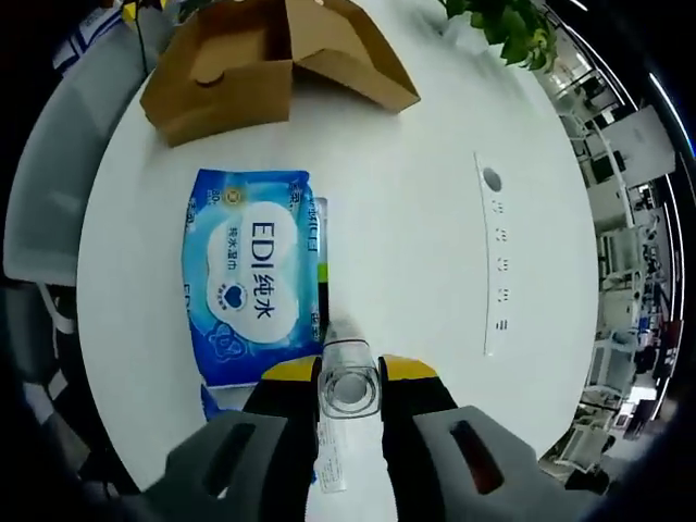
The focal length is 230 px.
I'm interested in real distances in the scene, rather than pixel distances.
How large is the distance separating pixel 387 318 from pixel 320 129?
0.724 feet

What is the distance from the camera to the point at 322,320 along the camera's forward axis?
0.673ft

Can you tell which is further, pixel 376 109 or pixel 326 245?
pixel 376 109

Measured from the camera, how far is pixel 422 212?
0.247 meters

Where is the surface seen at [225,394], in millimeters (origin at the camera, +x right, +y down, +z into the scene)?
(-102, 114, 146)

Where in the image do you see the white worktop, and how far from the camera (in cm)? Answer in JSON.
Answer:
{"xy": [434, 218], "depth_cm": 25.0}

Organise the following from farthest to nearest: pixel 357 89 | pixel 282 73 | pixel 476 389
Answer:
pixel 476 389, pixel 357 89, pixel 282 73

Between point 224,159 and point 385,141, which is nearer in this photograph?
point 224,159

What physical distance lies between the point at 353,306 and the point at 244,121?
23.2 centimetres

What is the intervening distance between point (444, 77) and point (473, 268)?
14.01 inches

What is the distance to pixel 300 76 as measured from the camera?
9.46 inches

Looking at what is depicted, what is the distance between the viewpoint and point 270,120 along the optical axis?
0.709 feet

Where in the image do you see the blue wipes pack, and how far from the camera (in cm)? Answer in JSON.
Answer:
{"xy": [252, 277], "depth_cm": 16.5}

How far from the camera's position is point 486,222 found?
0.269m

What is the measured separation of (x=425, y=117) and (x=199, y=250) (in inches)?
12.72

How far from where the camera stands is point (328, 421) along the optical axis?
196 millimetres

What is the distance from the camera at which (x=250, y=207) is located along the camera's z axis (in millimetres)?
171

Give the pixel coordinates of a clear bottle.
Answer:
(348, 394)

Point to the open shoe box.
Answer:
[261,60]

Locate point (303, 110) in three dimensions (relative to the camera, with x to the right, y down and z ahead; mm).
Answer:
(-55, -178, 235)

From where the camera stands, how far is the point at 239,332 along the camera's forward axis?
157 millimetres
